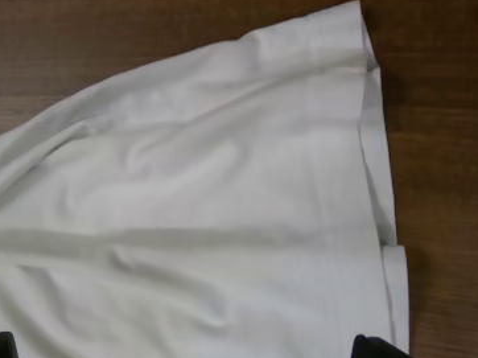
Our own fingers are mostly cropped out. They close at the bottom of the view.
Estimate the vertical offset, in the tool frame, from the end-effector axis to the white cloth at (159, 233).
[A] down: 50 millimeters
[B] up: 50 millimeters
A
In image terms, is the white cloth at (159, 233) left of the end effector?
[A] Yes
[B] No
A
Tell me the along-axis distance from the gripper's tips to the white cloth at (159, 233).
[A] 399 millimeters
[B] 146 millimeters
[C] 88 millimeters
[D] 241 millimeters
B
